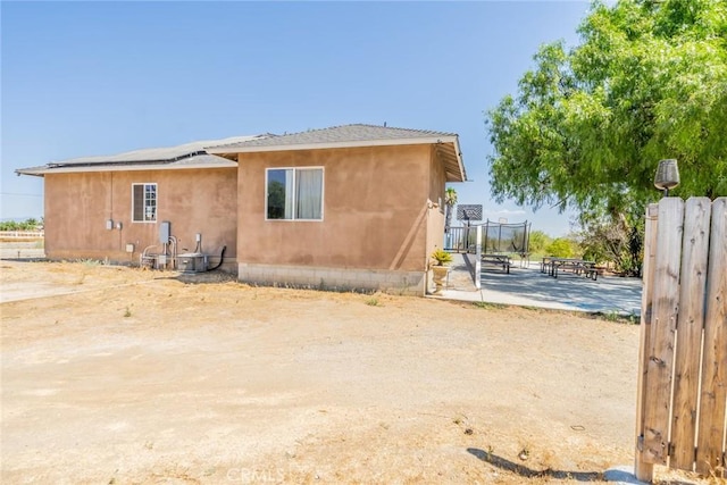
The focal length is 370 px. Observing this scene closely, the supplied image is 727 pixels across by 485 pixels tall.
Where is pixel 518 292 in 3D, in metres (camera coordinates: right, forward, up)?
(4.06, 9.59, -1.31)

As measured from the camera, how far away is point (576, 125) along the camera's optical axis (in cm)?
1031

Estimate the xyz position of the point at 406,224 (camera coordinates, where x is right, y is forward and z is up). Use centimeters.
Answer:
(105, 903, 45)

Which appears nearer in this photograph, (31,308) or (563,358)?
(563,358)

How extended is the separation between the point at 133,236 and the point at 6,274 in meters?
3.65

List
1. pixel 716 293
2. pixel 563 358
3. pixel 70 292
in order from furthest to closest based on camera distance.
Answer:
pixel 70 292 > pixel 563 358 > pixel 716 293

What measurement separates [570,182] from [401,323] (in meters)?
8.24

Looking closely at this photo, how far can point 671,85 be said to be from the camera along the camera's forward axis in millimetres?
8875

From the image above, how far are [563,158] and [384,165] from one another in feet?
19.9

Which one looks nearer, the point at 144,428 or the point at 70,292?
the point at 144,428

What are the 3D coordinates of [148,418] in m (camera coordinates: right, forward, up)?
(-1.77, 3.00, -1.44)

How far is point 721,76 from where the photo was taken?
8.45m

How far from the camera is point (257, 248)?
1041cm

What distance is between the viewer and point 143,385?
3719 mm

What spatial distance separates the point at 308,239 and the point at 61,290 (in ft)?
19.9

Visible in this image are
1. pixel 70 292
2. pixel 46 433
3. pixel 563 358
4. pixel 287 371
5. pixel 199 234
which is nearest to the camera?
pixel 46 433

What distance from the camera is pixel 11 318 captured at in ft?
20.7

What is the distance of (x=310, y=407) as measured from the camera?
3.21 meters

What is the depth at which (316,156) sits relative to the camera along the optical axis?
980cm

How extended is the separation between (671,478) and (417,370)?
2347 mm

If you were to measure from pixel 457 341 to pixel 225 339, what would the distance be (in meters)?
3.45

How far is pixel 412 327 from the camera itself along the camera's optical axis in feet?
20.4
